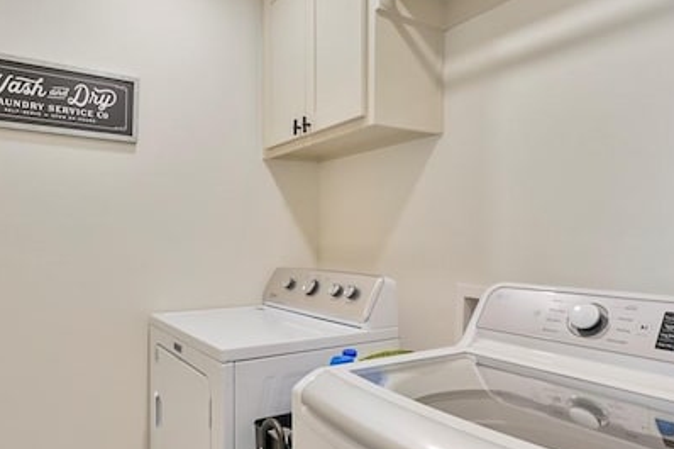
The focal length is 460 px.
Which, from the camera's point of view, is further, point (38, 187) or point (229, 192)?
point (229, 192)

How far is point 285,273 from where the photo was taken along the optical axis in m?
2.13

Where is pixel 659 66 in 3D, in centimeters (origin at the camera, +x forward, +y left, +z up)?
(127, -81, 40)

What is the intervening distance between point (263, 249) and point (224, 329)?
682 mm

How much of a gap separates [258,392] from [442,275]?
32.6 inches

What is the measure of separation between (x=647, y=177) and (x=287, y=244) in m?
1.46

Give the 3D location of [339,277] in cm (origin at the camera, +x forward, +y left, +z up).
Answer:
(178, 0, -20)

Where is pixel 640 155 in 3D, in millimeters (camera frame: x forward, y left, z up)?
(1299, -781, 179)

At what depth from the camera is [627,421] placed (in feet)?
2.84

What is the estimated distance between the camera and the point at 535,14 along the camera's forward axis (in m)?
1.53

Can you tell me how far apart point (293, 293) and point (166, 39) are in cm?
124

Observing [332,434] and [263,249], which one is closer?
[332,434]

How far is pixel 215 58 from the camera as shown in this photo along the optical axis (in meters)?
2.10

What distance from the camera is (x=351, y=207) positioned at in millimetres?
2203

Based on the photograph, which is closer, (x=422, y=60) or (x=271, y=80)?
(x=422, y=60)

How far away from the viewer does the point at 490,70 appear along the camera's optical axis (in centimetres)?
166

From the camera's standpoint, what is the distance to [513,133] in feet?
5.19

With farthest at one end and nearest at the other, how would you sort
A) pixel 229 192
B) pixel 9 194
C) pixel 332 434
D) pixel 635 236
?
pixel 229 192
pixel 9 194
pixel 635 236
pixel 332 434

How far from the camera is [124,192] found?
1.84m

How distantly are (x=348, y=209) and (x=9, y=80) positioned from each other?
148 centimetres

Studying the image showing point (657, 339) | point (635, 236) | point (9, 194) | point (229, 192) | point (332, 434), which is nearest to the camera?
point (332, 434)

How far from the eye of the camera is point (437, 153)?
5.92 ft

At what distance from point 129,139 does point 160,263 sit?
1.75 feet
